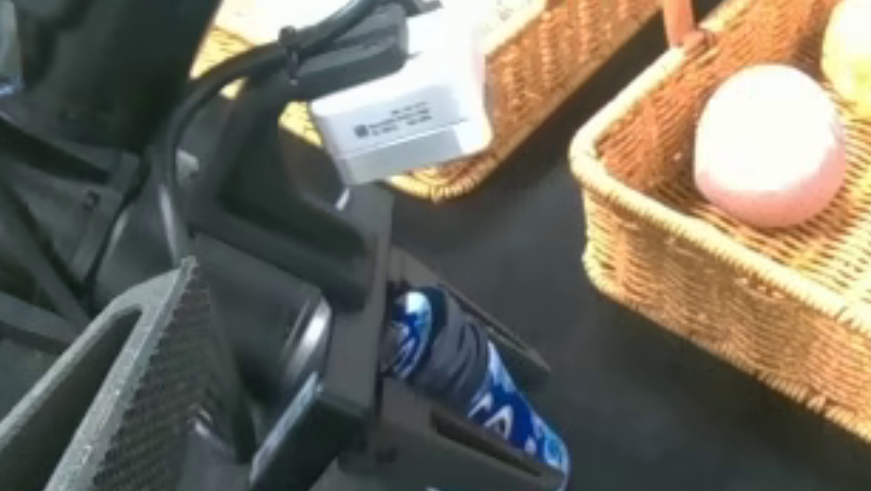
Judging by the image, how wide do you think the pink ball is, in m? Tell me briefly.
Somewhere near 0.060 metres.
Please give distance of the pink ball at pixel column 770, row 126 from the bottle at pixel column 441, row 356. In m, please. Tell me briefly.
About 0.191 metres, straight-line.
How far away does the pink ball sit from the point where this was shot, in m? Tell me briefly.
0.385 metres.
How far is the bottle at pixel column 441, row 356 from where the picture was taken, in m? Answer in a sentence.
The camera is 0.286 metres from the bottle at pixel column 441, row 356.
